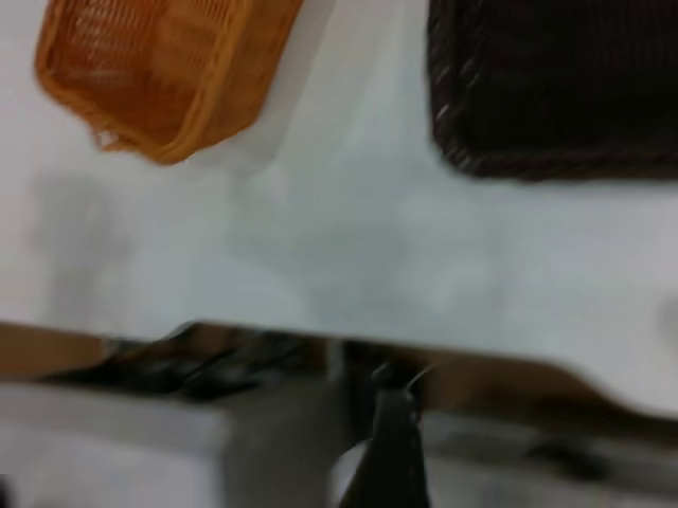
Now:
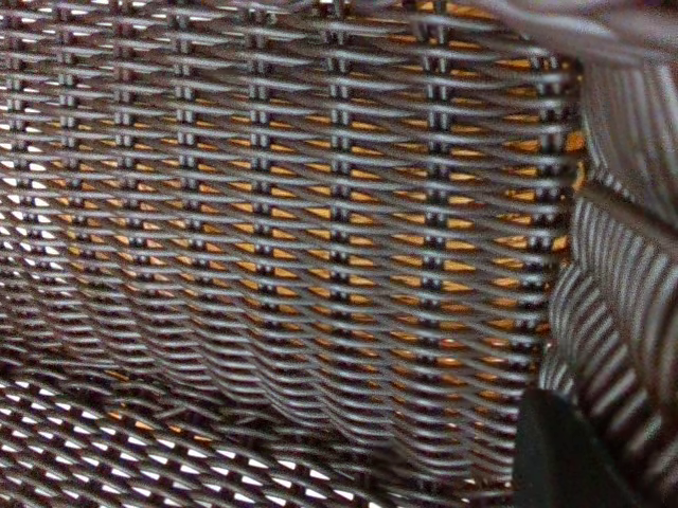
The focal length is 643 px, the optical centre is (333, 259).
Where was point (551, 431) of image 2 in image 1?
on the gripper
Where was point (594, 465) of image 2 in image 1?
on the gripper
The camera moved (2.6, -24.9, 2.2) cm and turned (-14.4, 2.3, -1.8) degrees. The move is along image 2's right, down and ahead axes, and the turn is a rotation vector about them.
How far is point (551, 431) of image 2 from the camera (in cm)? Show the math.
Match in image 1: it moves with the camera, so can't triangulate
Depth: about 10.5 cm
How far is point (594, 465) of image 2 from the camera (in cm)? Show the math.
Match in image 1: it moves with the camera, so can't triangulate
Depth: about 9.6 cm
